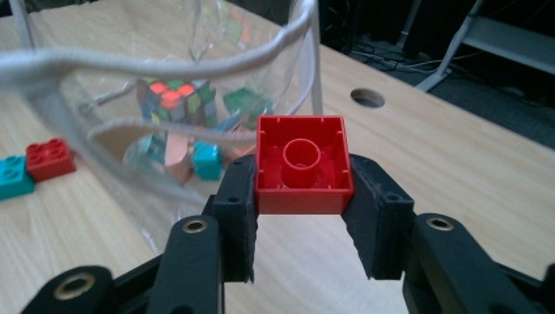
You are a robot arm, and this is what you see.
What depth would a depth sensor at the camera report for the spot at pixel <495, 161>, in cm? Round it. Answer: 34
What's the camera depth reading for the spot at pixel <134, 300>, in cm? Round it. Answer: 6
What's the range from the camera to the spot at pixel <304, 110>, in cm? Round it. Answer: 37
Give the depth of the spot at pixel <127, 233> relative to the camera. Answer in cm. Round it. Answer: 23
